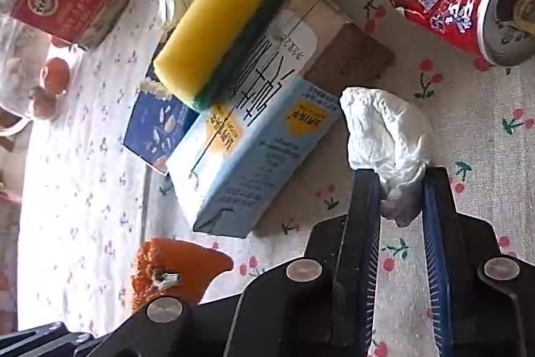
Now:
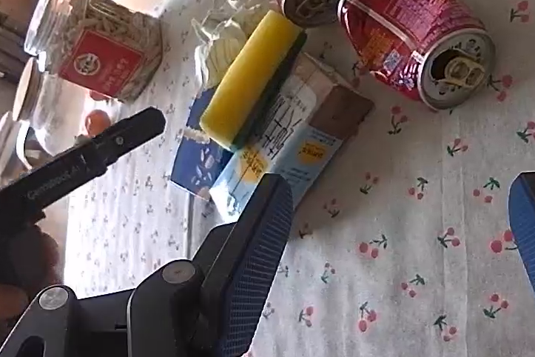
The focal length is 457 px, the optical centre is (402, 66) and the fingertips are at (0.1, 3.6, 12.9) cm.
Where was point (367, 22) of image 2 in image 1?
out of view
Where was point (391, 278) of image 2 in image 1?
[411, 301]
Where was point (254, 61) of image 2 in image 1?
out of view
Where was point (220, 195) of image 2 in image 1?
[178, 169]
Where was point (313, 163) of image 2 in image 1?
[306, 133]
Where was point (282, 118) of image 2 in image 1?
[267, 67]
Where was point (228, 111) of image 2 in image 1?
[193, 54]
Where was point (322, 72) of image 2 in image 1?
[328, 6]
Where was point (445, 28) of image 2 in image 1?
out of view
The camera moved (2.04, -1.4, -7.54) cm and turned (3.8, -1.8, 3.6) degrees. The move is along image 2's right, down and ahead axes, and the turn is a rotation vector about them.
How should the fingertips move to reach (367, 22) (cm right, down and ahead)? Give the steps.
In image 1: out of view, so can't triangulate
Depth ≈ 25.7 cm
Right of the camera = (x − centre x) × depth / focal length = (367 − 402) × 25.7 / 457 = -2.0 cm
Down from the camera = (y − centre y) × depth / focal length = (22 − 66) × 25.7 / 457 = -2.5 cm
From the fingertips = (right, down, depth) − fingertips = (-2.0, -2.5, 25.7) − (0.1, 3.6, 12.9) = (-2.1, -6.1, 12.8) cm
Between the fingers? no
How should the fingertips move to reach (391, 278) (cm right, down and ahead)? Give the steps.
In image 1: (411, 301)
Lens distortion: significant, but it mostly cancels in the depth
Without the rotation = (411, 301) rotated by (-3.8, 1.8, -3.6) degrees = (442, 340)
Shift in y = 340 − 278 = 62 px
Pixels from centre = 340 − 66 = 274 px
Depth = (focal length × move down − pixels from centre × move ahead) / shift = (457 × (-1.4) − 274 × (-7.54)) / 62 = (-639.8 − (-2065.96)) / 62 = 1426.16 / 62 = 23.0 cm
Right of the camera ≈ -0.6 cm
Down from the camera ≈ 11.5 cm
From the fingertips = (right, down, depth) − fingertips = (-0.6, 11.5, 23.0) − (0.1, 3.6, 12.9) = (-0.7, 7.9, 10.1) cm
Between the fingers? no
